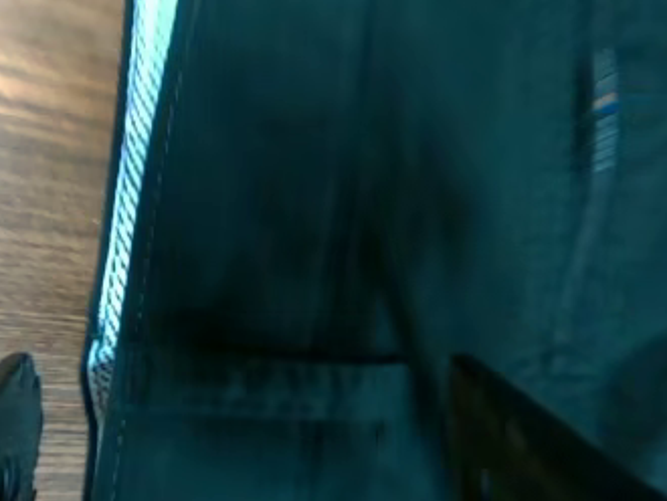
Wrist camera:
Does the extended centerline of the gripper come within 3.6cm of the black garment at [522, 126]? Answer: no
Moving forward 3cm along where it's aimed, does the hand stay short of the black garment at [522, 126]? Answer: yes
